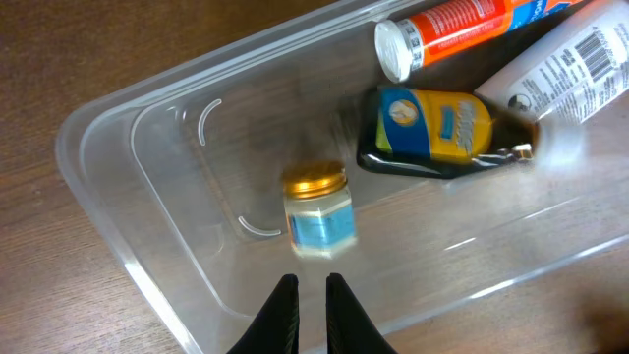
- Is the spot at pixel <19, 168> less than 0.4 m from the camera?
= yep
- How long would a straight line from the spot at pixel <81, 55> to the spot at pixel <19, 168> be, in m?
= 0.081
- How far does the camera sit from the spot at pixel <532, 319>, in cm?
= 29.6
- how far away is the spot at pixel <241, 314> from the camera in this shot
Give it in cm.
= 24.9
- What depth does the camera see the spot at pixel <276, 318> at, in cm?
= 6.7
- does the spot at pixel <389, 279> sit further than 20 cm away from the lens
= yep
